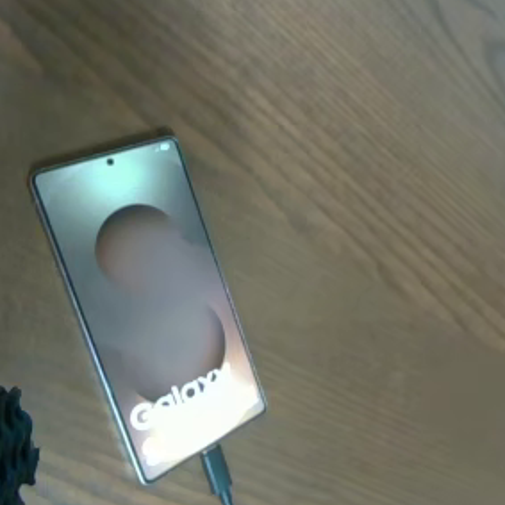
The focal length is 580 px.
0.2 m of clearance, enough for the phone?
Yes
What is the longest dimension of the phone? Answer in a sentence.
Taking its longest dimension, the phone measures about 0.160 m.
